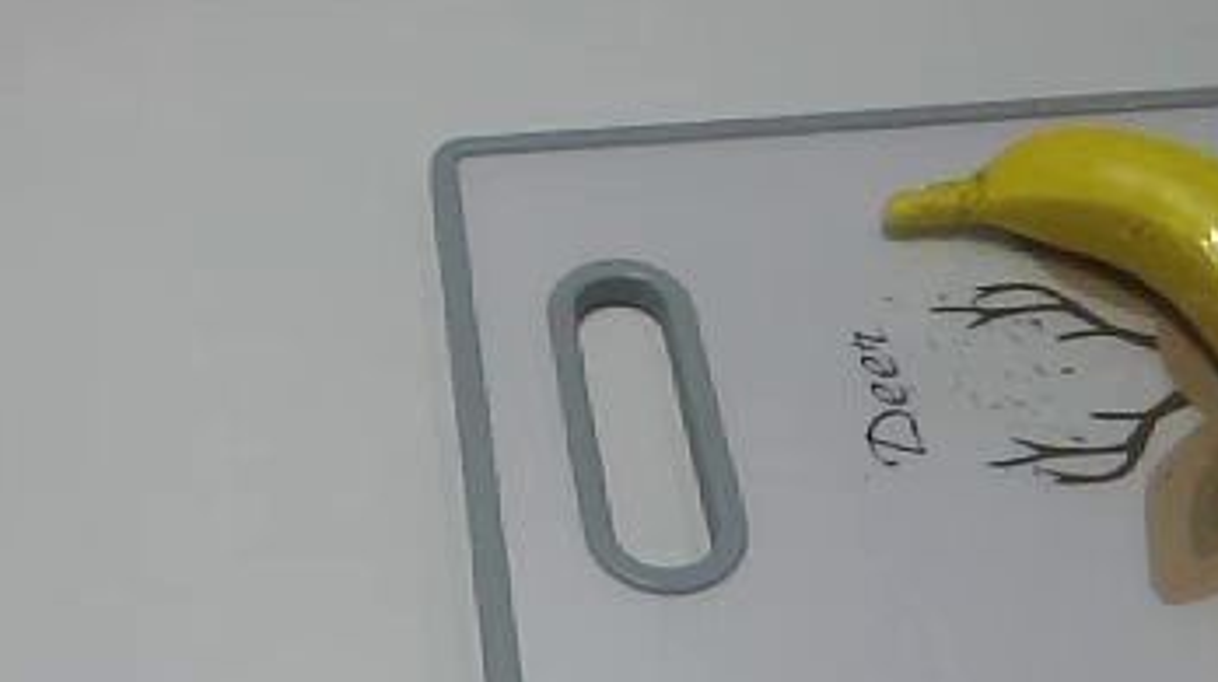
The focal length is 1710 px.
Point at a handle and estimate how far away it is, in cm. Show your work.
Location: (593, 288)
Endpoints: (568, 444), (718, 411)
Size in the image = √((718 − 568)² + (444 − 411)²) = 154 px
Real size ≈ 4.0 cm
Depth = focal length × real size ÷ size in the image = 1710 × 4.0 ÷ 154 = 44.4 cm
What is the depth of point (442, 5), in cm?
57.2
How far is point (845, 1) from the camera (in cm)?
56.5
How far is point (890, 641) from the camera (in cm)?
39.5
